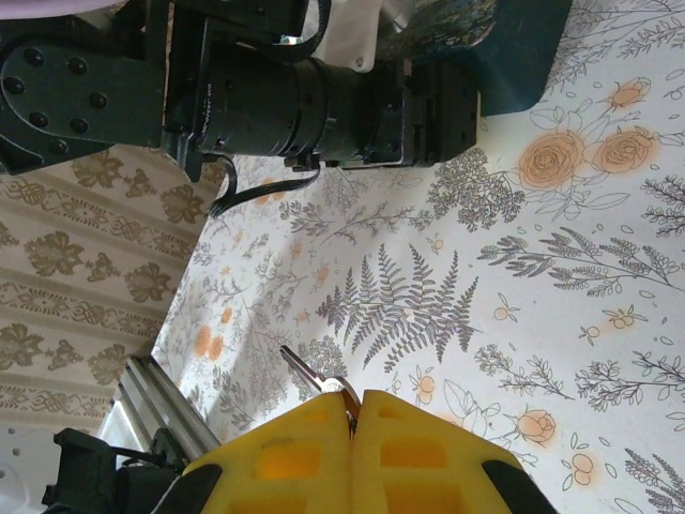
Input: What's the range from the camera to the tin at pixel column 514, row 48, in centimeters? Round it.
Output: 26 centimetres
Input: What's the distance between the tin at pixel column 514, row 48 and pixel column 473, row 112, in centimeters? Round it.
Output: 4 centimetres
Input: how far past pixel column 637, row 210 is pixel column 150, row 281, depth-wise
I need it in centimeters. Round it.
Output: 46 centimetres
Input: Find the distance between pixel column 377, row 435 and the camera. I need it in centimeters. Round it.
Output: 7 centimetres
Input: Measured from the camera, is pixel column 215, row 147 farther than pixel column 473, row 112?
Output: no
Input: Estimate how far from the lens pixel column 405, row 478 is. I need it in centimeters. Round it.
Output: 6 centimetres
Input: Tell me the distance from the viewpoint to pixel column 475, row 96. I need it in centimeters. Round it.
Output: 27 centimetres
